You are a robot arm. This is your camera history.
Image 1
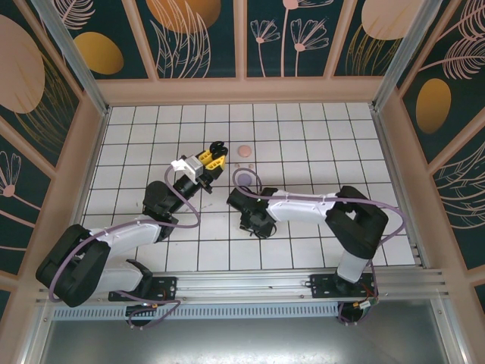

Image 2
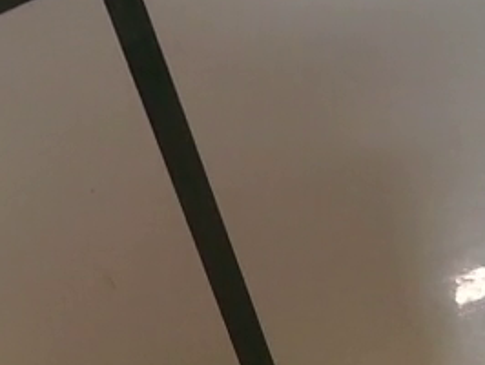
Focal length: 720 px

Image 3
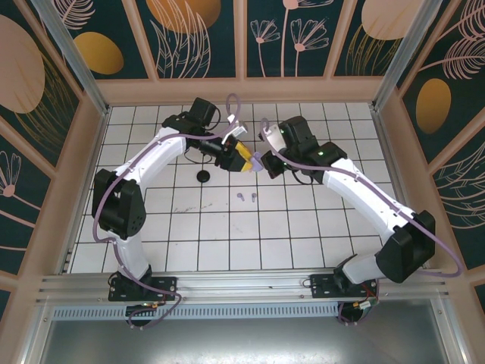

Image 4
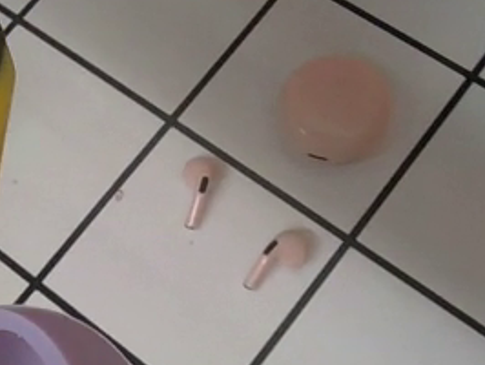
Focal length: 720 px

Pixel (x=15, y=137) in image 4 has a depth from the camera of 34.2 centimeters.
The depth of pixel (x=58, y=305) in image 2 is 8.6 centimeters.
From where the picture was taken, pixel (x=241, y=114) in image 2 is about 8.0 centimeters away.
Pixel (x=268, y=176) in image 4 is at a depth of 33.9 centimeters.
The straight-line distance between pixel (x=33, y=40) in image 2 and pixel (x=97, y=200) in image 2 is 1.9 centimeters.
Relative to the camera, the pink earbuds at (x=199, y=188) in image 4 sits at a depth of 32.3 centimeters.
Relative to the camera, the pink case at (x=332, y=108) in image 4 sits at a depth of 33.4 centimeters.
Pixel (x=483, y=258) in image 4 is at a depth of 32.8 centimeters.
